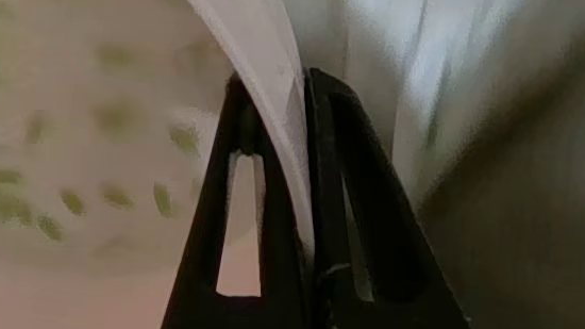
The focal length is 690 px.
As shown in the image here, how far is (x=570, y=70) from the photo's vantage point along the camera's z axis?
366 mm

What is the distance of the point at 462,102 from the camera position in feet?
1.26

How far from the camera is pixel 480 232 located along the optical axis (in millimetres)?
429

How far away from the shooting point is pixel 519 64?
0.37 meters
